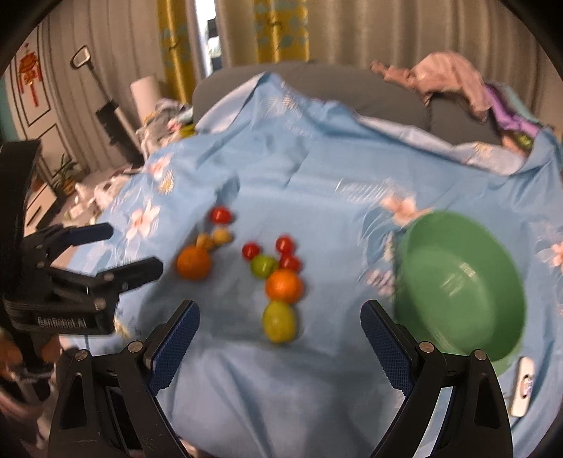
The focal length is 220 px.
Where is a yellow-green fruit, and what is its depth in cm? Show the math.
Pixel: (279, 321)
Endpoints: (261, 322), (297, 322)
Apparent size = 297 - 261 = 36 px
Physical size: about 3.6 cm
Distance = focal length * physical size / apparent size = 220 * 3.6 / 36 = 22.0 cm
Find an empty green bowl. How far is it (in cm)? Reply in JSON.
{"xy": [461, 289], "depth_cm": 22.6}
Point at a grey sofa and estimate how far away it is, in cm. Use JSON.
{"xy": [352, 81], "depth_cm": 46.3}
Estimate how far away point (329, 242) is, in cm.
30.6
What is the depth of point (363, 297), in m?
0.233
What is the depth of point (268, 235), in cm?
32.2
